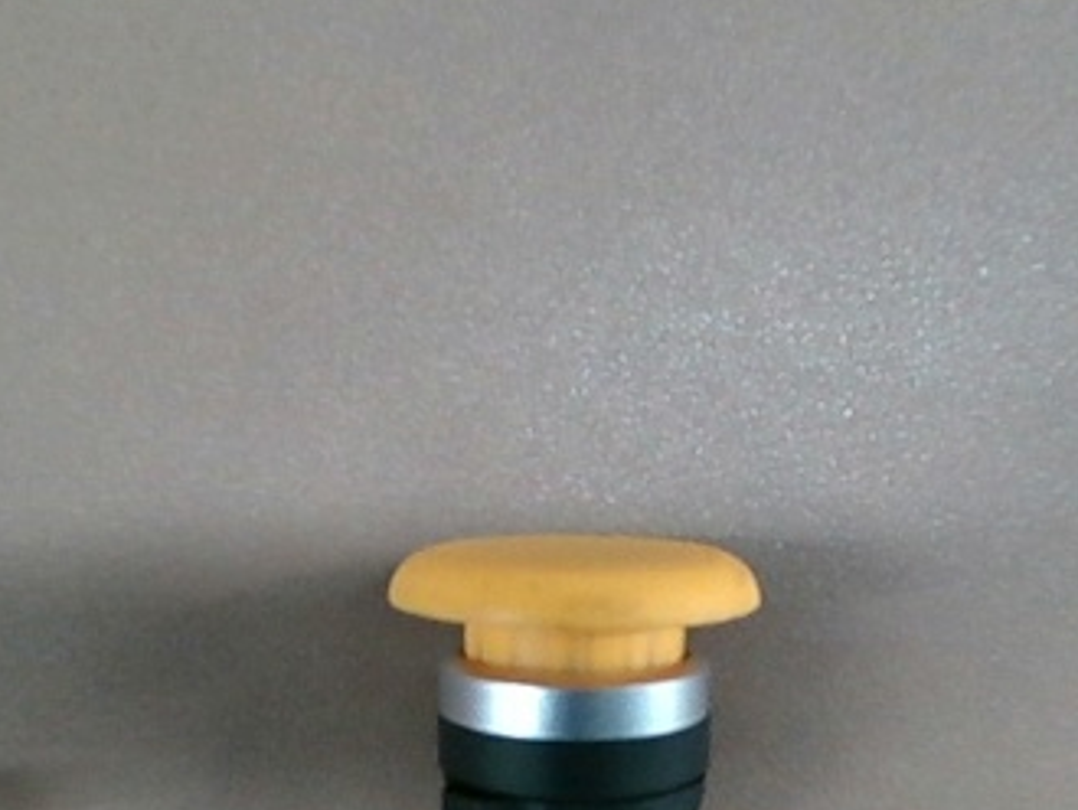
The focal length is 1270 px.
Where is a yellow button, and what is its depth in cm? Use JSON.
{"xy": [556, 609], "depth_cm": 13.3}
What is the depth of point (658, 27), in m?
0.148
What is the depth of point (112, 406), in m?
0.148
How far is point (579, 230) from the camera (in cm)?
15.0
